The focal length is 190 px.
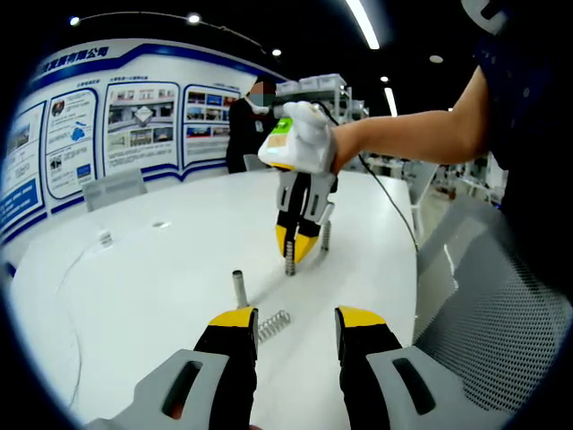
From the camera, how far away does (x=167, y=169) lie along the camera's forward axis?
1875 millimetres

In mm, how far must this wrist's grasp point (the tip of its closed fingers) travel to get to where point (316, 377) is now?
91

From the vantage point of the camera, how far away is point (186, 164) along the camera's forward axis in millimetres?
2082

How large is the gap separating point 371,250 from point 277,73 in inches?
150.86

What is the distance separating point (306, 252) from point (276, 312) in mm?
91

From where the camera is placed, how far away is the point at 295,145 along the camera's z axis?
0.178m

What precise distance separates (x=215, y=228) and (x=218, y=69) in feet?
9.004

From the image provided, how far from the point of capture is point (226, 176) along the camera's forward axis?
1191 millimetres

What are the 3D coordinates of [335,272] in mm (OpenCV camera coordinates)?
(69, 84, 289)

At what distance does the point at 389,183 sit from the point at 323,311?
1.187m

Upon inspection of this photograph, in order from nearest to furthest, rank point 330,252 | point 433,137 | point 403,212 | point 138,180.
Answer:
point 433,137, point 330,252, point 403,212, point 138,180

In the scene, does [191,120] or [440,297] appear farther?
[191,120]

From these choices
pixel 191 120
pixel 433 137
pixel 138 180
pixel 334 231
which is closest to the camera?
pixel 433 137

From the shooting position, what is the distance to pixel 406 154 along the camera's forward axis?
237 millimetres

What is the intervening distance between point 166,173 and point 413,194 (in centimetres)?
246.6

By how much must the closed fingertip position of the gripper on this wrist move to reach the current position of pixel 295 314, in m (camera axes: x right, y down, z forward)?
(0.001, 0.056, 0.094)

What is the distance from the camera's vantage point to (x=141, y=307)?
17.9 cm

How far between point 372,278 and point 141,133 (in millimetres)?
2349

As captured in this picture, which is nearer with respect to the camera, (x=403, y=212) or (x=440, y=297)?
(x=440, y=297)

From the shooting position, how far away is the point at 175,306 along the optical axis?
197mm

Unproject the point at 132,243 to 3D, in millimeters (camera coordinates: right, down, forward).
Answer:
(-380, 55, 330)

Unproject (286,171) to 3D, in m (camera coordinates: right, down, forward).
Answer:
(-0.007, -0.067, 0.255)

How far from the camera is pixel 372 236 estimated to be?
41.5cm

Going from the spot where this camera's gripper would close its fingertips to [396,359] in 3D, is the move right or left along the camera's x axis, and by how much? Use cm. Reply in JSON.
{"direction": "right", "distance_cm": 3.6}

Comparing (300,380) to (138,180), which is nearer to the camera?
(300,380)

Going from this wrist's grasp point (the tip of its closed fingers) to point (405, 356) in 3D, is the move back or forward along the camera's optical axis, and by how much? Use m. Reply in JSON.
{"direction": "back", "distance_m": 0.066}

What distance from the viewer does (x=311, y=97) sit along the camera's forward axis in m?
2.421
